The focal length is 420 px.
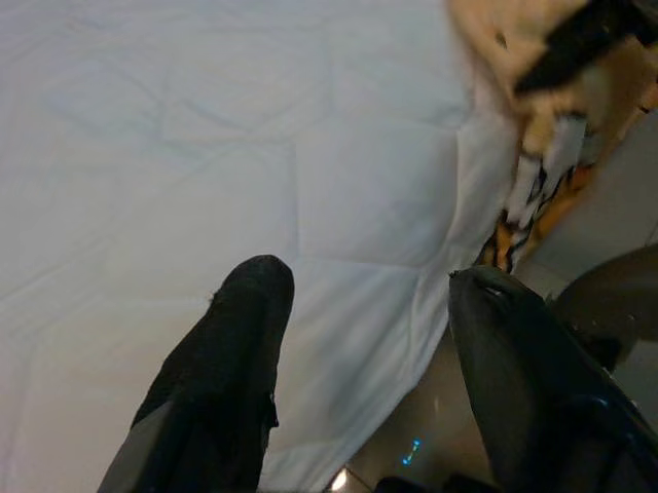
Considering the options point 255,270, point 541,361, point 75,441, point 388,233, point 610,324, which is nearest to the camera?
point 541,361

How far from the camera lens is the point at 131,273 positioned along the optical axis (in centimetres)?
23.4

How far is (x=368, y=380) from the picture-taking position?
10.19 inches

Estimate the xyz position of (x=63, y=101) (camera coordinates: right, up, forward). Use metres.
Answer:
(-0.186, 0.103, 0.291)

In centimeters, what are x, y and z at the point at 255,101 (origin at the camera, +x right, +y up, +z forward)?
(-5.0, 9.9, 28.0)

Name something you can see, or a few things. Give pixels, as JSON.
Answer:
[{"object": "floor", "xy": [606, 195]}]

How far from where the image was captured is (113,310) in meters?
0.23

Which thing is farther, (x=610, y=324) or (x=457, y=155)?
(x=610, y=324)

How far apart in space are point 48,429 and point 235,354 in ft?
0.64

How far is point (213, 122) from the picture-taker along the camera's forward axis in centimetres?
27.4

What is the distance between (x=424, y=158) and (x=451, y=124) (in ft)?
0.11

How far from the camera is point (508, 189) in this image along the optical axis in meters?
0.32

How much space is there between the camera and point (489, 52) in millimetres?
290

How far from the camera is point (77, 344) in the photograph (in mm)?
218

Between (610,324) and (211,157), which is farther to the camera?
(610,324)

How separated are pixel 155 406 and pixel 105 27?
0.35 meters

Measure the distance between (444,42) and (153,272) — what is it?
24.6 cm

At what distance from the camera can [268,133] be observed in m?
0.27
